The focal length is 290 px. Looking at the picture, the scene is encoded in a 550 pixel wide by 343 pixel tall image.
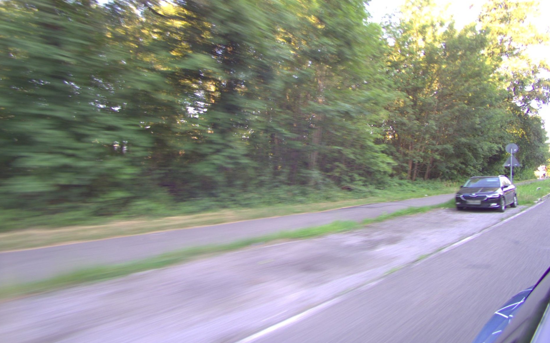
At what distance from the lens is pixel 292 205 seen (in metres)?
11.6

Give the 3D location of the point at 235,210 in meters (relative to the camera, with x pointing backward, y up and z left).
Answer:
(-9.70, -1.26, 1.34)

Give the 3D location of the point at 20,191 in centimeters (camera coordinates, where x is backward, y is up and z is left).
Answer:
(-643, -44, 572)

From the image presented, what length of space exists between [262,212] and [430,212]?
6.58 metres

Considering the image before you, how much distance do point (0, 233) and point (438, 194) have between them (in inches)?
788

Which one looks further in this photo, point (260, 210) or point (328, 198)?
point (328, 198)

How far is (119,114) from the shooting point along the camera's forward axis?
8.00m

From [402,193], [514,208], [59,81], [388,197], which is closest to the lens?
[59,81]

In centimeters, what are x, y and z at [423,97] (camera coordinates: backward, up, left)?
(-2317, 567, -1179)

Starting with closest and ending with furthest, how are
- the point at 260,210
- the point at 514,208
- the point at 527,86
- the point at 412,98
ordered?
the point at 260,210 < the point at 514,208 < the point at 412,98 < the point at 527,86

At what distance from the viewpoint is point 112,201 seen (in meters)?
9.47

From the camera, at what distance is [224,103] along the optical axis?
31.1 ft

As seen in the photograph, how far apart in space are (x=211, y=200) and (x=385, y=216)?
19.5ft

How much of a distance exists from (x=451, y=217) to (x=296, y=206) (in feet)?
17.9

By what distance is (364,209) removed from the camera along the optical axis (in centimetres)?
1125

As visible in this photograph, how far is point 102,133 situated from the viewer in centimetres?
698

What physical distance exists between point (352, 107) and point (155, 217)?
843 cm

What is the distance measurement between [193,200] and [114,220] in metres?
2.81

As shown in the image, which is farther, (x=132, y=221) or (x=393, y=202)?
(x=393, y=202)

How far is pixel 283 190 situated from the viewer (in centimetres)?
1231

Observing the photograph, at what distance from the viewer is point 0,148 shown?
6523 mm

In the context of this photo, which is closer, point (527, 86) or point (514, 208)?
point (514, 208)

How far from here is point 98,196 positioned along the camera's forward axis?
7.70 metres
